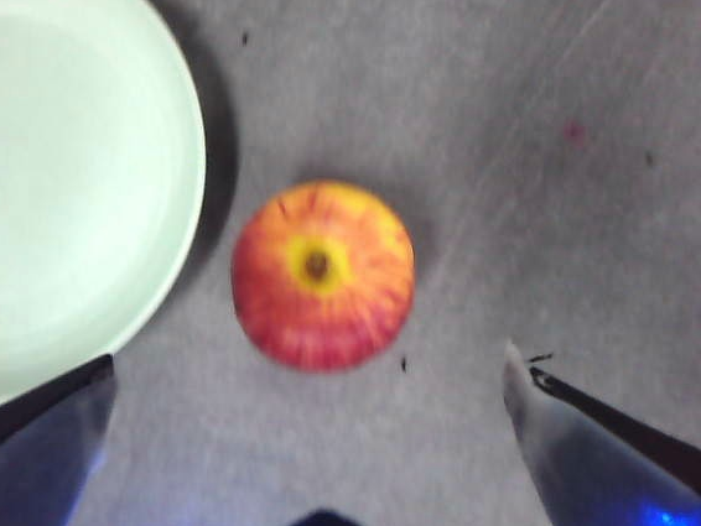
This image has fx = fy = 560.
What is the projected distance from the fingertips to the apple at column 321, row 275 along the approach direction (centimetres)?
I'd say 7 centimetres.
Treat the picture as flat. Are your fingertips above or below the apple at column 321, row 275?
In the picture, the fingertips are below the apple at column 321, row 275.
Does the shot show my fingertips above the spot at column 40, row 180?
No.
